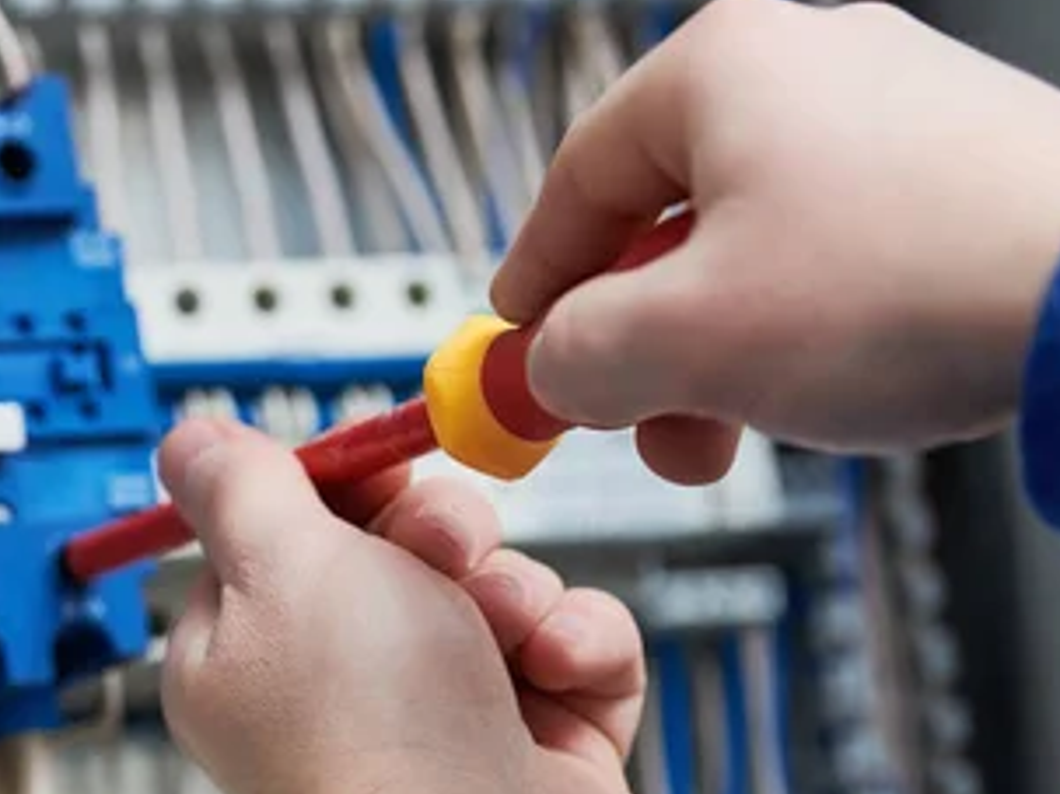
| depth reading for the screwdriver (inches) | 33.4 |
